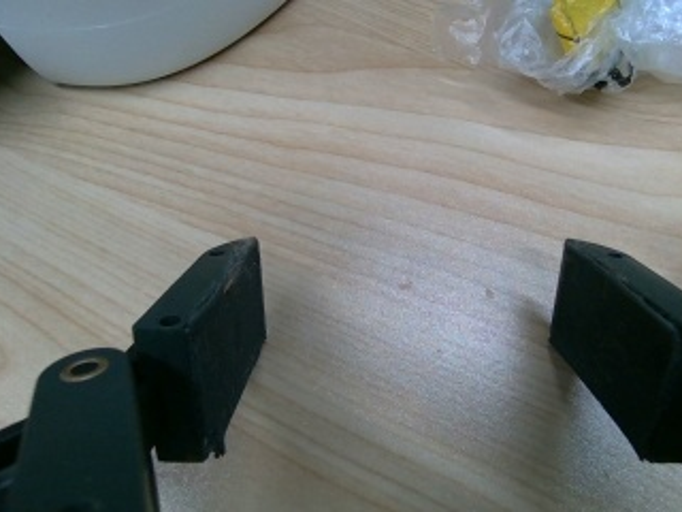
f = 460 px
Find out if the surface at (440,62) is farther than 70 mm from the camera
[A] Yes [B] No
[A] Yes
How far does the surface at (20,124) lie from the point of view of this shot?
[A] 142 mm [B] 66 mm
[A] 142 mm
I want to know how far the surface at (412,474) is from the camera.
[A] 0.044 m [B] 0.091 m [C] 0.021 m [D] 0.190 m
[B] 0.091 m
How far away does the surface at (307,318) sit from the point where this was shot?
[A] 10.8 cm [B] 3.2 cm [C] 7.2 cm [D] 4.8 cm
[A] 10.8 cm
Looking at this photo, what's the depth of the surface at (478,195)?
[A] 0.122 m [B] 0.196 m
[A] 0.122 m
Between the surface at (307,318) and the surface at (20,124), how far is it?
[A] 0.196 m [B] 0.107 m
[B] 0.107 m
